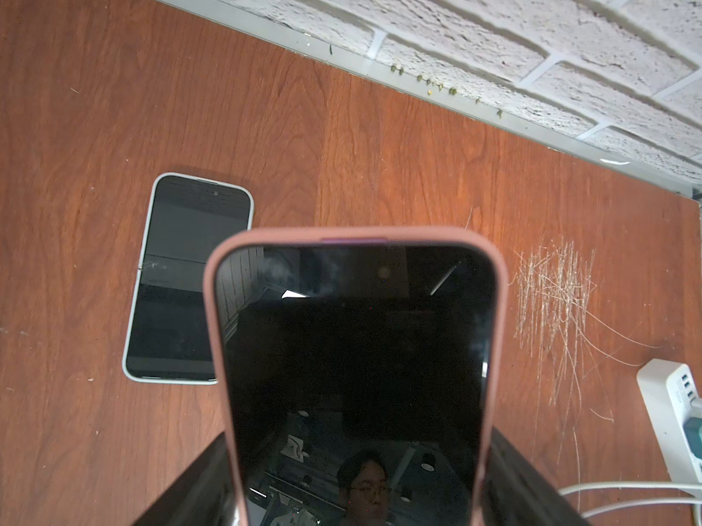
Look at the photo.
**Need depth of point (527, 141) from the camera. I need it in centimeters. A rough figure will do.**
About 36 centimeters

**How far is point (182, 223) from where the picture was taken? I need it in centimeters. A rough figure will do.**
About 24 centimeters

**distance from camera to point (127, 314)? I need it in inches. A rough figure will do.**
About 9 inches

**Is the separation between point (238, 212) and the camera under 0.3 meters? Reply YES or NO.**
YES

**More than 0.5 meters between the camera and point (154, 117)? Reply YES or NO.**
NO

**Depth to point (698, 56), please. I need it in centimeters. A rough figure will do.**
About 28 centimeters

